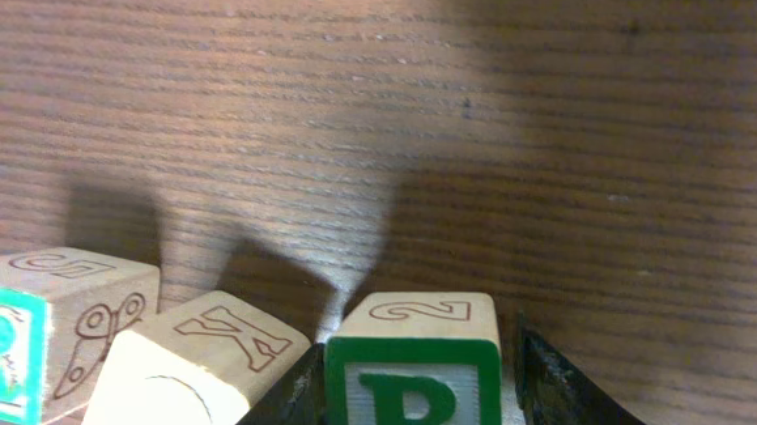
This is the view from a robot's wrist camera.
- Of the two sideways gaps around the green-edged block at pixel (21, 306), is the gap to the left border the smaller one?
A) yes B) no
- A) yes
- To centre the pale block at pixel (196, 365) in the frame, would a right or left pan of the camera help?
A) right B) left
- B) left
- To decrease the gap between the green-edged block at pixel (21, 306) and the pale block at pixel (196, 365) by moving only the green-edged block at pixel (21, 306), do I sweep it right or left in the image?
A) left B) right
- B) right
